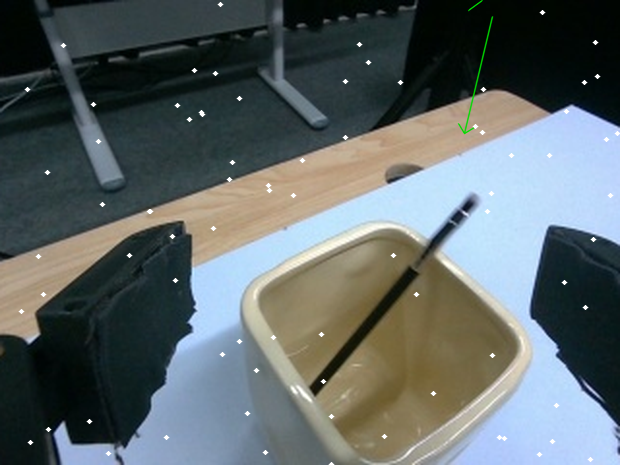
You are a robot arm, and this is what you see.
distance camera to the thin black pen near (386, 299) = 191 millimetres
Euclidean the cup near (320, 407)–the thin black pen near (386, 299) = 77 millimetres
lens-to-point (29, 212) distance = 1233 millimetres
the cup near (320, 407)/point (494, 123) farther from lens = Point (494, 123)
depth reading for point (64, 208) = 1245 millimetres
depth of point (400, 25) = 2302 millimetres
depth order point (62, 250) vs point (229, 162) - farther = Point (229, 162)
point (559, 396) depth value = 242 millimetres
